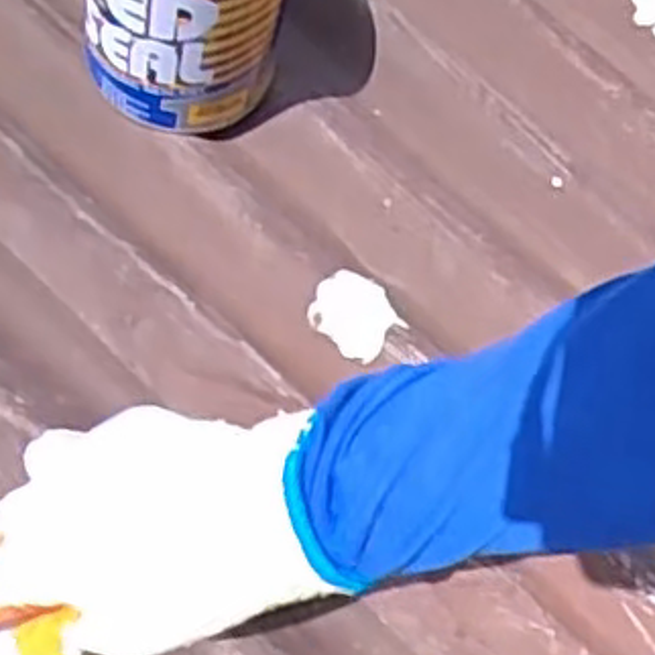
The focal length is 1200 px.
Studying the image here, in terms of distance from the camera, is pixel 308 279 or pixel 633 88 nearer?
pixel 308 279

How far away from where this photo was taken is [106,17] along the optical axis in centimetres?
58.6

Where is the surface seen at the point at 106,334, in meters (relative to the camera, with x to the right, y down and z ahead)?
(-0.113, 0.003, 0.618)

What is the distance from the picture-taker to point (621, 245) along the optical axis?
68.0cm

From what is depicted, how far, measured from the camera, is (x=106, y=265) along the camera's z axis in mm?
623

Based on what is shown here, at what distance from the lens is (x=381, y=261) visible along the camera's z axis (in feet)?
2.153

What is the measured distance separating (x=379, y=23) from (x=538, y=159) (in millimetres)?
124

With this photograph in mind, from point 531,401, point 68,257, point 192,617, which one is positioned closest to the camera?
point 531,401

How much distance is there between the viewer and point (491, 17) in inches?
28.50

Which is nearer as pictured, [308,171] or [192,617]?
[192,617]

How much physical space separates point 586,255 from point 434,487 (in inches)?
13.25

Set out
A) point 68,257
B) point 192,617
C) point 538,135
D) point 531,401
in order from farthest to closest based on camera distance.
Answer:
point 538,135, point 68,257, point 192,617, point 531,401

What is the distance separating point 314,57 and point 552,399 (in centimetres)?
39.0

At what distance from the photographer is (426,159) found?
2.239 feet

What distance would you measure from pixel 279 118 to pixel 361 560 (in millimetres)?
342

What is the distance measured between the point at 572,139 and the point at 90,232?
285mm

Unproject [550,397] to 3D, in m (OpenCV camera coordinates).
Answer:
(0.065, 0.020, 0.350)

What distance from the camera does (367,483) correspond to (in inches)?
15.14

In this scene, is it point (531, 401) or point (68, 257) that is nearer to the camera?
point (531, 401)

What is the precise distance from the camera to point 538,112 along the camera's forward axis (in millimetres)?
706

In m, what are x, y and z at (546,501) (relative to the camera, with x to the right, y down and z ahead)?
(0.066, 0.052, 0.363)

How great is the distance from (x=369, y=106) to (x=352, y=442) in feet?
1.119

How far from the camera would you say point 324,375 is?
0.641 m
